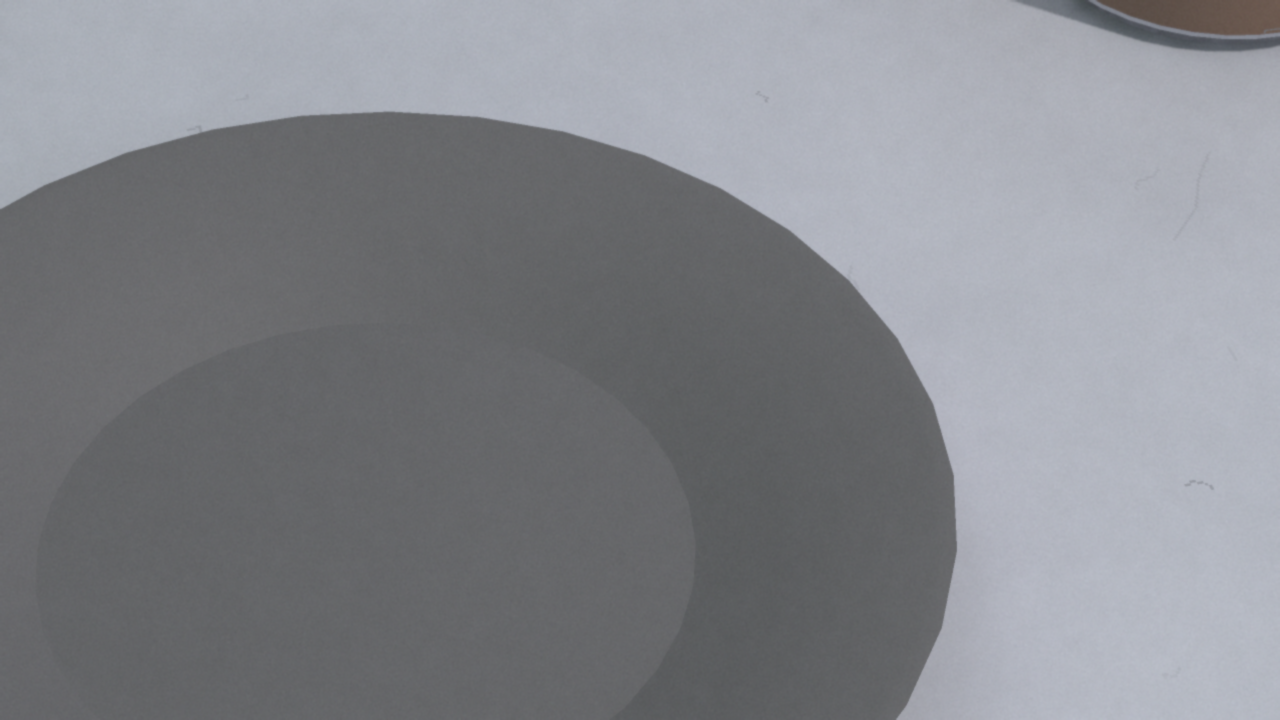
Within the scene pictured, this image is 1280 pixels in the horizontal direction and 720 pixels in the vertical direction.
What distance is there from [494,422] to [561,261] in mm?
36

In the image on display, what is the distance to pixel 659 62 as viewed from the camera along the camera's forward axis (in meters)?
0.507

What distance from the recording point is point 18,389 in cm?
41.9

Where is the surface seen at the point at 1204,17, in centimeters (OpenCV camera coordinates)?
(11.3, -6.9, 50.8)

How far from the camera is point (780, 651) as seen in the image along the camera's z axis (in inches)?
14.96

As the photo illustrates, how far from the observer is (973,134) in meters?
0.492

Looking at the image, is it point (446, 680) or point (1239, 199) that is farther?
point (1239, 199)

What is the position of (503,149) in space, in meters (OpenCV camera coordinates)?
(-0.025, -0.038, 0.455)

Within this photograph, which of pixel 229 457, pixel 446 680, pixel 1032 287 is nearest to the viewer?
pixel 446 680

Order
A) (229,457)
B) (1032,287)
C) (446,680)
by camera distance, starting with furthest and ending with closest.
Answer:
(1032,287) > (229,457) > (446,680)

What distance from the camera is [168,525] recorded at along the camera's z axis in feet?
1.330

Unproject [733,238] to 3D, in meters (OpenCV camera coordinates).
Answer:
(0.016, -0.021, 0.440)

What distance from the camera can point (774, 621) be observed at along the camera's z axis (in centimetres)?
38.6

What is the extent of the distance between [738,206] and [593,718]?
106mm

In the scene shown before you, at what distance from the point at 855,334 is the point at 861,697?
0.253 ft

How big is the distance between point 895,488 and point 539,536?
57mm

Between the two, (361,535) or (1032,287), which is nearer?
(361,535)

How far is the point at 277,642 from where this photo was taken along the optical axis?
1.274 feet

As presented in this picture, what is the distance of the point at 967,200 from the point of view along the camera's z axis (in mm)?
478

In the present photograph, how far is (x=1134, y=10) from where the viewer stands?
1.683ft

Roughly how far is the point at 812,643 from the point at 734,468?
4.4 centimetres

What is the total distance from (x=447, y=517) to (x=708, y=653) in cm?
5.1

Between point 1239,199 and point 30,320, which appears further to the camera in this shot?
point 1239,199
